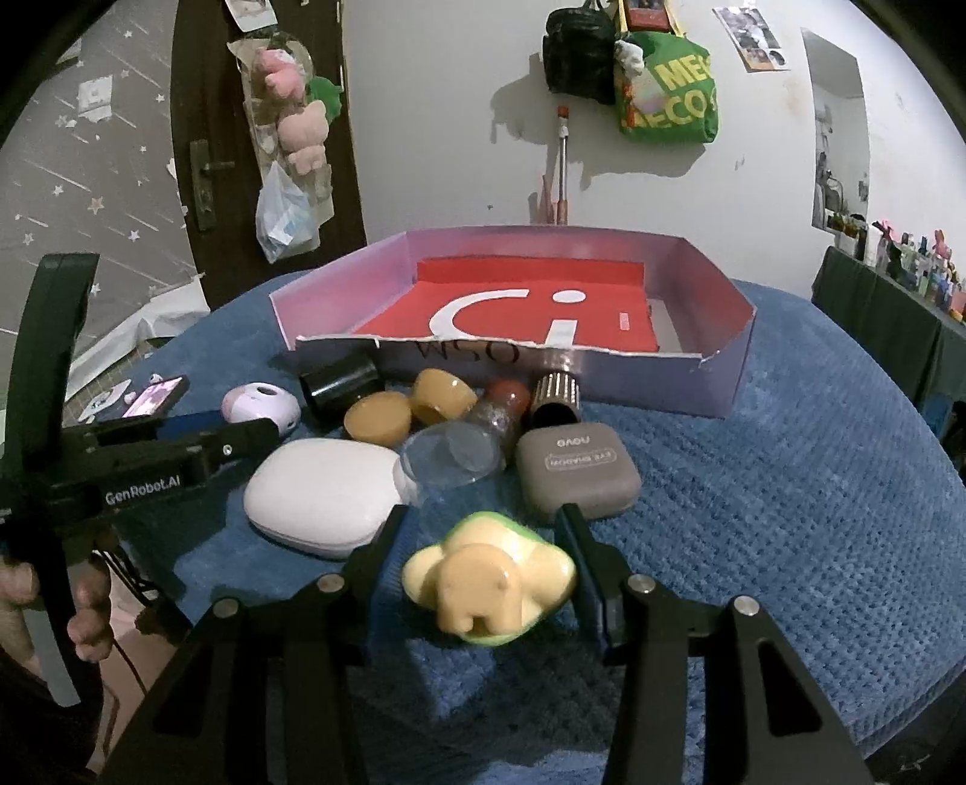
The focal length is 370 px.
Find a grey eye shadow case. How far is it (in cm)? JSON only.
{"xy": [581, 464], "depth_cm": 14.4}
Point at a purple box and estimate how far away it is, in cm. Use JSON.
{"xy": [702, 322], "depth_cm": 25.6}
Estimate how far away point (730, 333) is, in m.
0.189
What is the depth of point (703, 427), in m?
0.180
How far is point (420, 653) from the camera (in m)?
0.105
